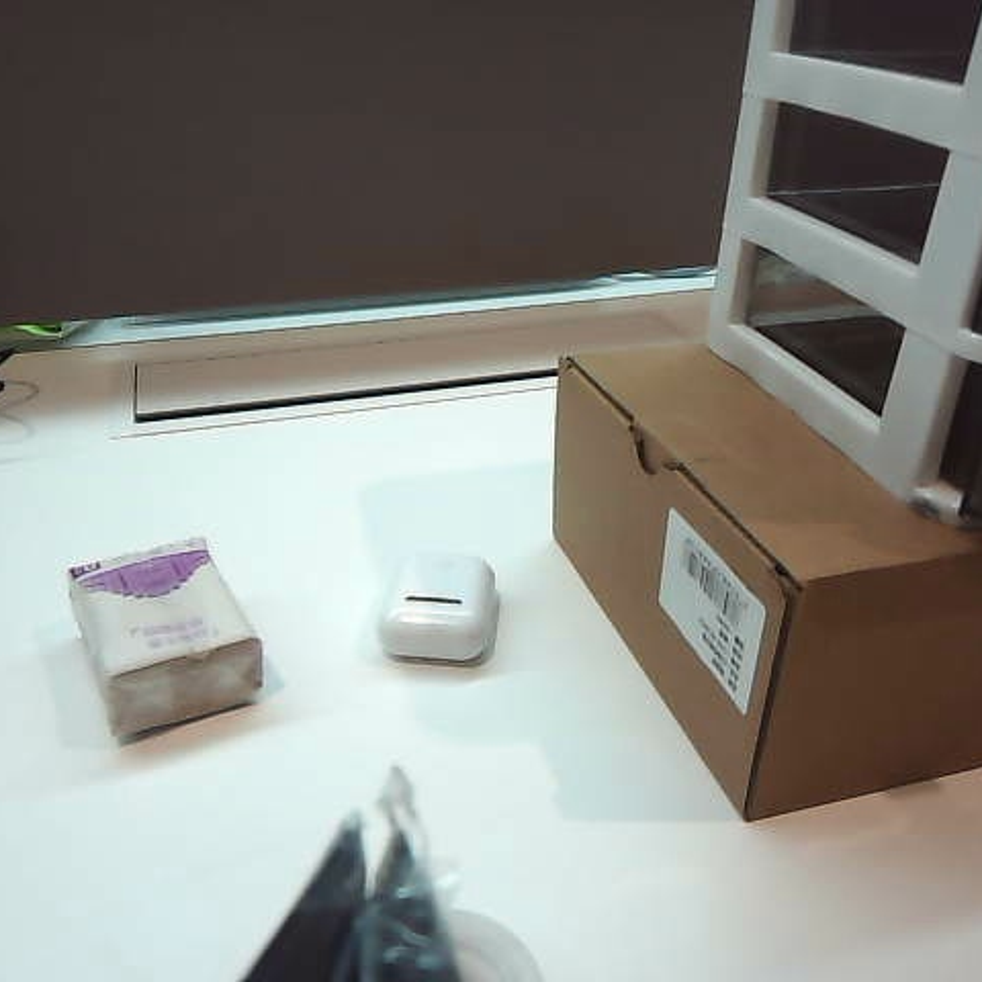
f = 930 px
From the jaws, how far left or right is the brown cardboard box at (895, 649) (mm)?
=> 133 mm to the right
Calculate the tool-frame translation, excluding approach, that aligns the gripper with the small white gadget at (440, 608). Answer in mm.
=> 2 mm to the left, then 125 mm down
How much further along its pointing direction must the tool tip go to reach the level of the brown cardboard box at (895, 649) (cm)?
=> about 15.3 cm
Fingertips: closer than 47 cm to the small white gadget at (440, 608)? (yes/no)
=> yes
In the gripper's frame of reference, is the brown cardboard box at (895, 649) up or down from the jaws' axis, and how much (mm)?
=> 93 mm down
